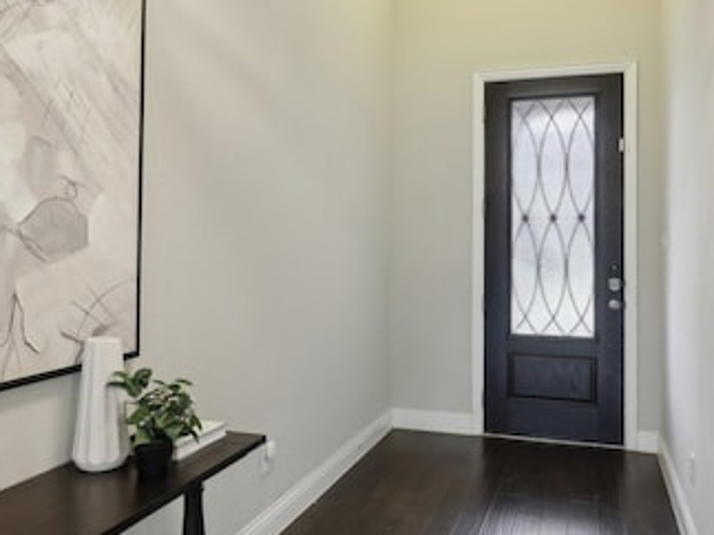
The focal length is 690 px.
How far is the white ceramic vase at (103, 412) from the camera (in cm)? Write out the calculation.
Endpoints: (100, 335), (100, 473)
Real span ≈ 36.3 cm
Span in pixels = 473 − 335 = 138 px
Distance from the camera = focal length × real span ÷ span in pixels = 690 × 36.3 ÷ 138 = 181.5 cm
